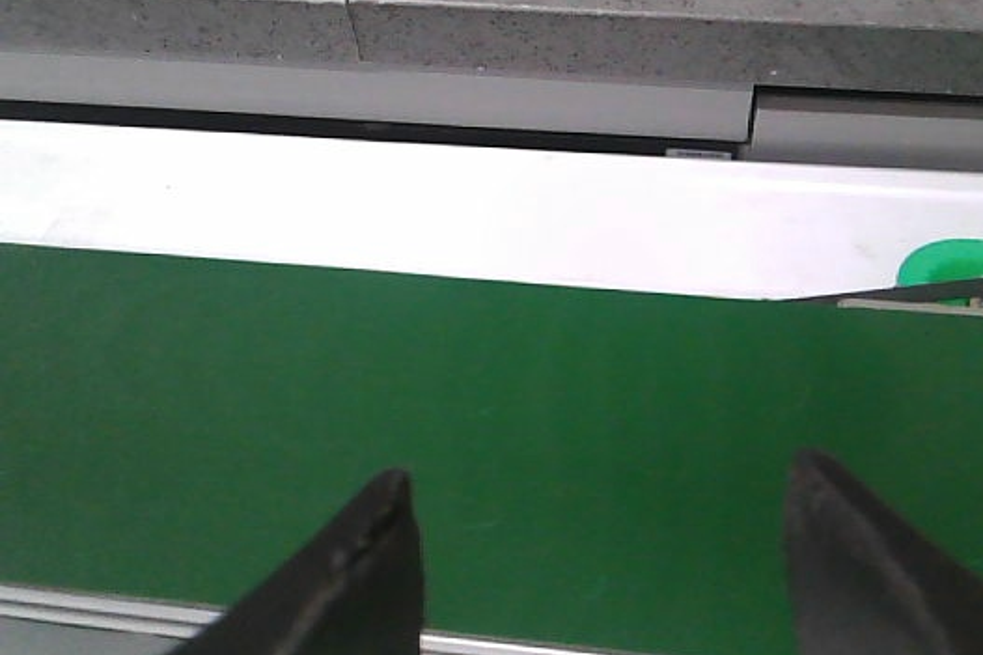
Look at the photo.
What's the range from the camera to the green conveyor belt at [599, 441]? I need it in meters. 0.321 m
